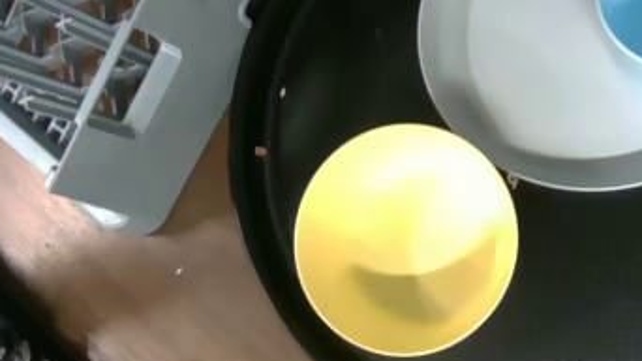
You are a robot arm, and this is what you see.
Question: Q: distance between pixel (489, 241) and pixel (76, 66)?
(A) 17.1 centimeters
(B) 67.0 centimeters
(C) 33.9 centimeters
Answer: C

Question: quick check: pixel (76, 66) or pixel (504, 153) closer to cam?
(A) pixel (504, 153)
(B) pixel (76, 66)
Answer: A

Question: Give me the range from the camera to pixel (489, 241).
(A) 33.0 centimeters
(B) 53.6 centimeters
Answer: A

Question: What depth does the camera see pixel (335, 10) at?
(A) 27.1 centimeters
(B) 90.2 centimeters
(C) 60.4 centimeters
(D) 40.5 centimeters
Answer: D

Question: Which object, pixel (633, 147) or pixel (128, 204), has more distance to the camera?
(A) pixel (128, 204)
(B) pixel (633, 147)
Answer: A

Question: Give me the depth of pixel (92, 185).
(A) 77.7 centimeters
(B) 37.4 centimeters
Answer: B

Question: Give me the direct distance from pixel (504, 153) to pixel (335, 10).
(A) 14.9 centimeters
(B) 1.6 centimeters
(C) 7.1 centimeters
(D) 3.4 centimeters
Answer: A

